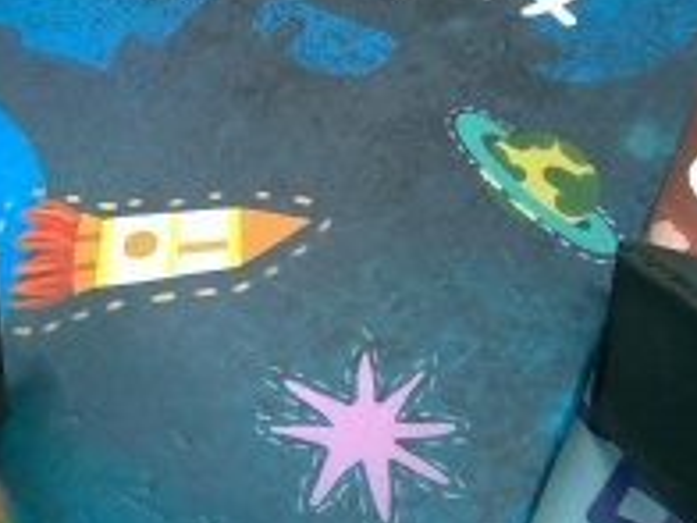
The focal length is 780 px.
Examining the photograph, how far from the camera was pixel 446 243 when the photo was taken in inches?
3.87

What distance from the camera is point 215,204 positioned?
0.326 feet

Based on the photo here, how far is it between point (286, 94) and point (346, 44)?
14 mm

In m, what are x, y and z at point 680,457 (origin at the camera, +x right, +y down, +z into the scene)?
(0.032, 0.019, 0.081)

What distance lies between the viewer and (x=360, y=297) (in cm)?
9.4

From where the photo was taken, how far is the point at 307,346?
90mm

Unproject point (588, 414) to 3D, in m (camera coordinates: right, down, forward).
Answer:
(0.027, 0.018, 0.095)

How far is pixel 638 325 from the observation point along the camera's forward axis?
0.086 meters

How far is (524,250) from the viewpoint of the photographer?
0.322 feet

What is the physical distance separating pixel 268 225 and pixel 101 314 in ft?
0.077

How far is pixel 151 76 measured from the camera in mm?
113

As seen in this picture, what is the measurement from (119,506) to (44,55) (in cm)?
7.3

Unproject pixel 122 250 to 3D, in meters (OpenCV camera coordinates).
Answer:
(-0.029, -0.001, 0.095)

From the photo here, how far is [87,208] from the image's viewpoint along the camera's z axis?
98 millimetres

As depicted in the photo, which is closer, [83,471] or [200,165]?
[83,471]

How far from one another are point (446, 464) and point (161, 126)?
58mm

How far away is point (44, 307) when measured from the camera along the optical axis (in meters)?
0.091

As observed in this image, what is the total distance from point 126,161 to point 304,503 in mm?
51

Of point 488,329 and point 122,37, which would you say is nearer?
point 488,329

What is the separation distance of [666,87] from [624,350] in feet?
0.147

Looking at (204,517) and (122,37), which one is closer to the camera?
(204,517)
